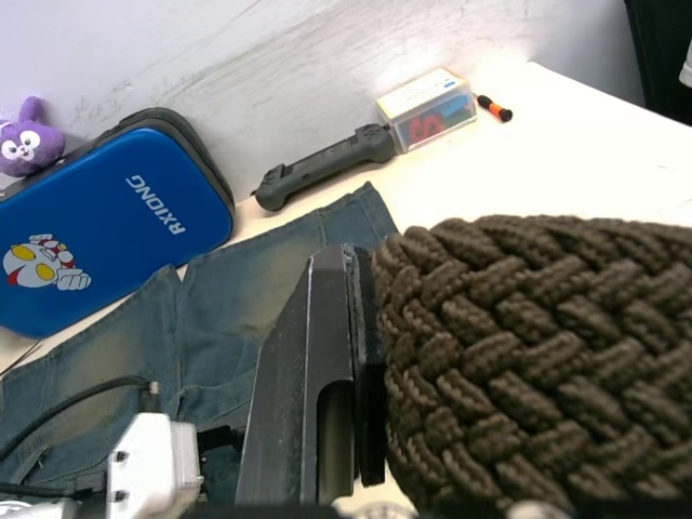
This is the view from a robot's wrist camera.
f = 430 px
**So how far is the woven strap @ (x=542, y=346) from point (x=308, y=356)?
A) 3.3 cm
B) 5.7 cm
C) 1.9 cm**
A

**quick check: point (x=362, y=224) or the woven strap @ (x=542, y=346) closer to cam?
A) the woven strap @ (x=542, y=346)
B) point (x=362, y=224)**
A

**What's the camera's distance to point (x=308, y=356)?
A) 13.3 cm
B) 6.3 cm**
B

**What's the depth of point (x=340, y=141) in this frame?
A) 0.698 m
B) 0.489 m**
A

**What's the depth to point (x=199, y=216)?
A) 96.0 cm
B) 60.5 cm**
B

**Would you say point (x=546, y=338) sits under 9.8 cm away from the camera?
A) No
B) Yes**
B

